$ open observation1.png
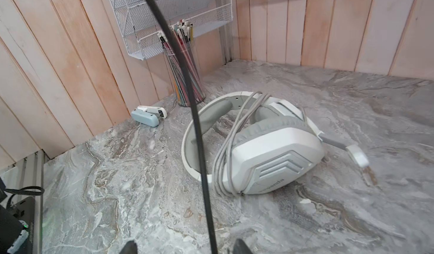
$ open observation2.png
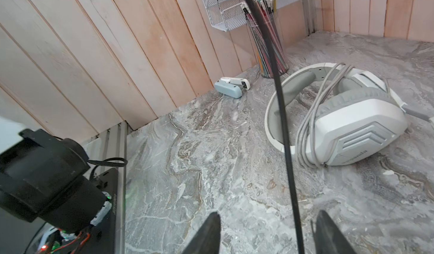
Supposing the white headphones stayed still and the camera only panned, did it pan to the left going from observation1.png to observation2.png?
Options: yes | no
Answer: yes
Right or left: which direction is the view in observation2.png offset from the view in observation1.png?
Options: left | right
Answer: left
